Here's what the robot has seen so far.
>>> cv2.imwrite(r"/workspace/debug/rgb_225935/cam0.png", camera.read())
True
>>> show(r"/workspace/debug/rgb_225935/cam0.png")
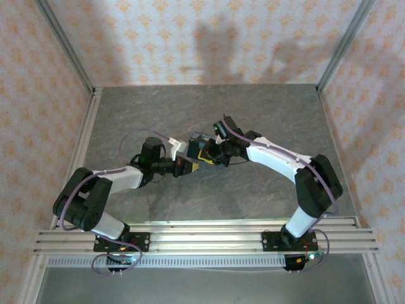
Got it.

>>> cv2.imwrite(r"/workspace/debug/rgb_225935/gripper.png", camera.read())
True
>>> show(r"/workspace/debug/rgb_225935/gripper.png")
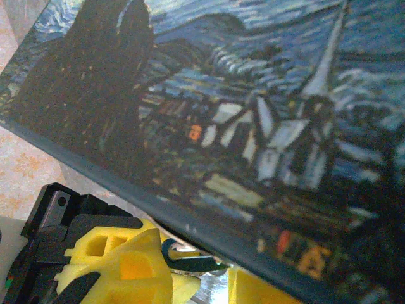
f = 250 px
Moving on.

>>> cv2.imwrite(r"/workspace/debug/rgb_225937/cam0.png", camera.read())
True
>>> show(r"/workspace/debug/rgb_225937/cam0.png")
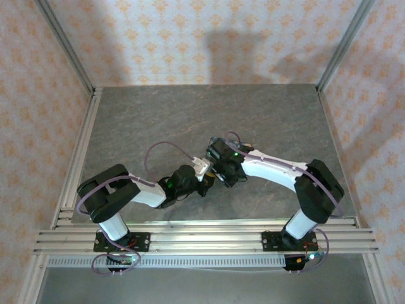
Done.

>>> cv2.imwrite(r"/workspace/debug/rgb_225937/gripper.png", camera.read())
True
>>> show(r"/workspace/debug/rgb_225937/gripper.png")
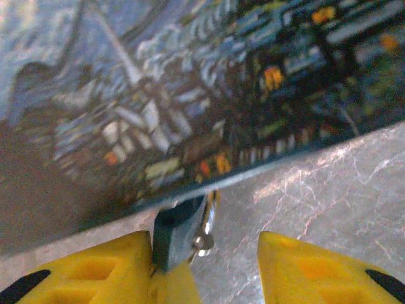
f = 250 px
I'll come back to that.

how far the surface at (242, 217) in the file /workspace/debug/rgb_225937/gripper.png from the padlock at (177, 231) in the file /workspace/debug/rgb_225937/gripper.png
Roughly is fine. Around 7 cm
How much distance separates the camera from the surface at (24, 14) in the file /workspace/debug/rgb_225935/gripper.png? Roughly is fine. Around 39 cm
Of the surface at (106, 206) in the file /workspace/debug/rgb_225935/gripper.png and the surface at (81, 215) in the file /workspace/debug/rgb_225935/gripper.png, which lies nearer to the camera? The surface at (81, 215) in the file /workspace/debug/rgb_225935/gripper.png
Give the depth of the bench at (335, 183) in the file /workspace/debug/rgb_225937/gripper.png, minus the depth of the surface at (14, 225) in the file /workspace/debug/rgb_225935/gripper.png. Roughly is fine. -2 cm
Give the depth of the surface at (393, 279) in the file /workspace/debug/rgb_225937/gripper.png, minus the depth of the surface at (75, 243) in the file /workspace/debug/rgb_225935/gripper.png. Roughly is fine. -7 cm
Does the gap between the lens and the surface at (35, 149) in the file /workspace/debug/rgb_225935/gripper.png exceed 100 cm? No
